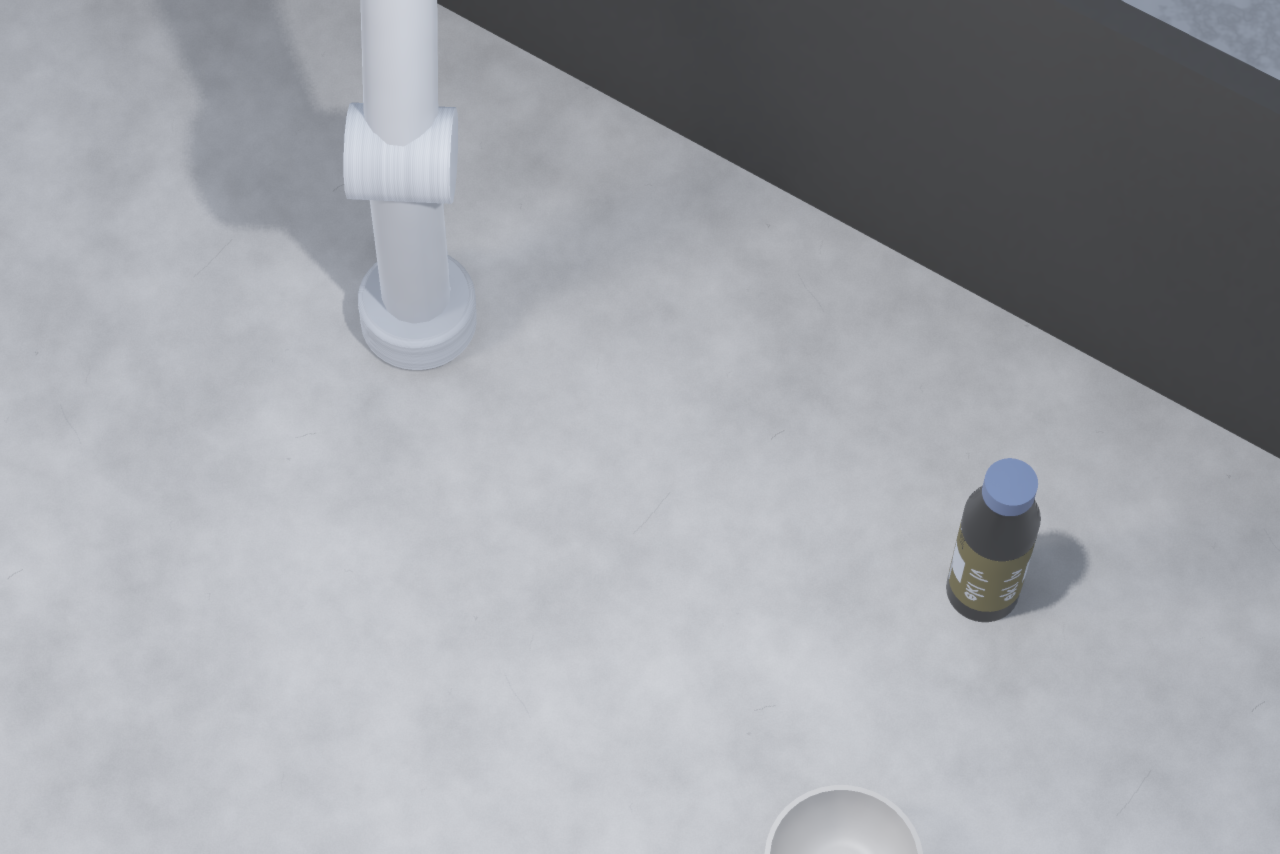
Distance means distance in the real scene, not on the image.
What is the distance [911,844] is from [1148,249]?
373 mm

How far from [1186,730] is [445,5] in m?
0.688

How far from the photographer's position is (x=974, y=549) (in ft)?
5.485

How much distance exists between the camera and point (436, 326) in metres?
1.797

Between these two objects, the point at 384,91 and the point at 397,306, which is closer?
the point at 384,91

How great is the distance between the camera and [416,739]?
170.2 cm

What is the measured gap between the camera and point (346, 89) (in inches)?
75.75

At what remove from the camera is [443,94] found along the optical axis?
192.3cm

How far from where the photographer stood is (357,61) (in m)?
1.935

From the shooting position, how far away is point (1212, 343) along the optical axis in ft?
5.725

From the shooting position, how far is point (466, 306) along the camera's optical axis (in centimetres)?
180.4

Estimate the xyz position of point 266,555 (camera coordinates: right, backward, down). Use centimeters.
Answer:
(-22.5, -175.8, 7.7)

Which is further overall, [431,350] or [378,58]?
[431,350]

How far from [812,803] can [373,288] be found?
1.395 ft

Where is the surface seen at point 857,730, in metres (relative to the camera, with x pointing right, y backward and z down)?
(0.127, -1.708, 0.177)

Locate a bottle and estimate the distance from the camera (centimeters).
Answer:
[995,542], 165.6 centimeters

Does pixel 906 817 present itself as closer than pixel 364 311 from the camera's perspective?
Yes

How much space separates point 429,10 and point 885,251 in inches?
15.62
